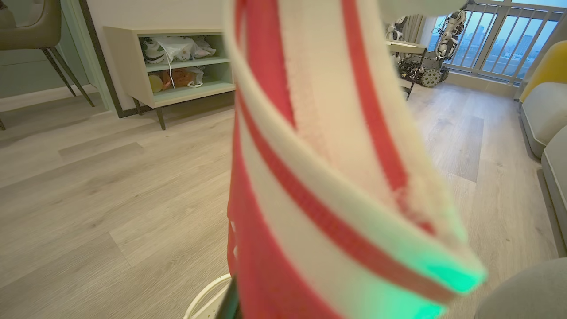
I'm trying to figure out if the spot at (110, 279) or the spot at (101, 130) is closer to the camera. Which?
a) the spot at (101, 130) b) the spot at (110, 279)
Answer:
b
Can you measure the spot at (201, 126) to the spot at (195, 46)?
a) 0.50 m b) 1.57 m c) 2.78 m d) 0.89 m
Answer:
a
How much is the distance from the spot at (219, 63) to the spot at (110, 279)?
a) 1.45 m b) 2.52 m
Answer:
a
Seen from the camera, which is farther off, the spot at (147, 174) or the spot at (201, 126)?
a) the spot at (201, 126) b) the spot at (147, 174)
Answer:
a
Is the distance from the camera to the spot at (492, 99) greater than the distance to the spot at (219, 63)?
a) No b) Yes
Answer:
b
Distance from the spot at (147, 174) to the spot at (101, 130)?
a) 1.19 m b) 0.62 m
Answer:
b
how far away is the spot at (195, 46) from the camera in this shot
a) 0.77 m b) 1.37 m
Answer:
b
